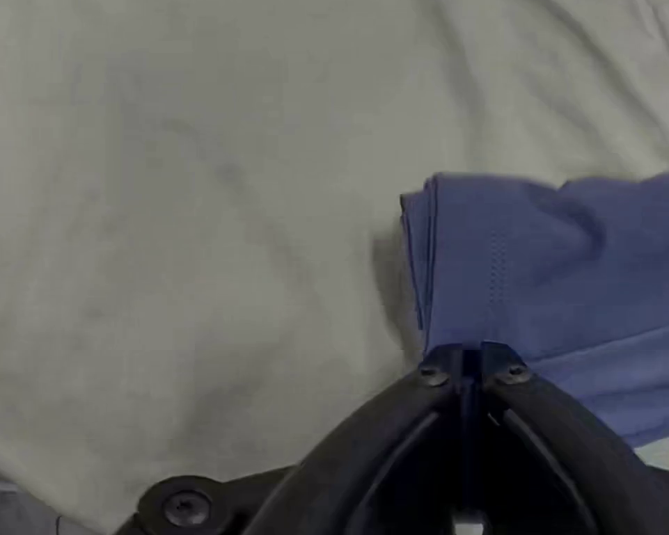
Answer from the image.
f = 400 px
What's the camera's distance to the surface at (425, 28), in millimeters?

About 169 mm.

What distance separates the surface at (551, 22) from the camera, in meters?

About 0.163 m.

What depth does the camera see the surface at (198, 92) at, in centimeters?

About 17.3 cm.

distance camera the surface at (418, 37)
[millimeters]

About 168 mm.

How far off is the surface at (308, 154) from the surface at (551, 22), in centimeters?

About 15.3 cm.

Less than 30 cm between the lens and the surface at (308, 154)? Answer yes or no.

Yes.

